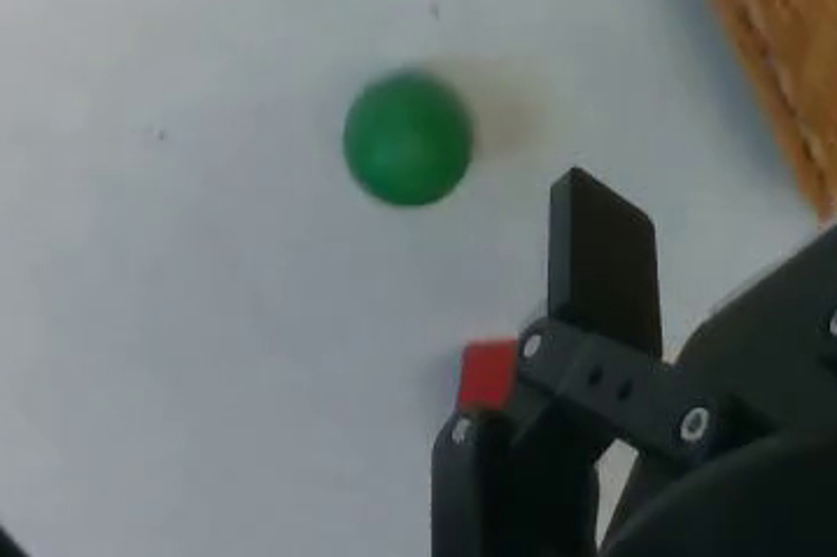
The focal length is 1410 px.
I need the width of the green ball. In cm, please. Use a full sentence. In reality, the green ball is 4 cm wide.
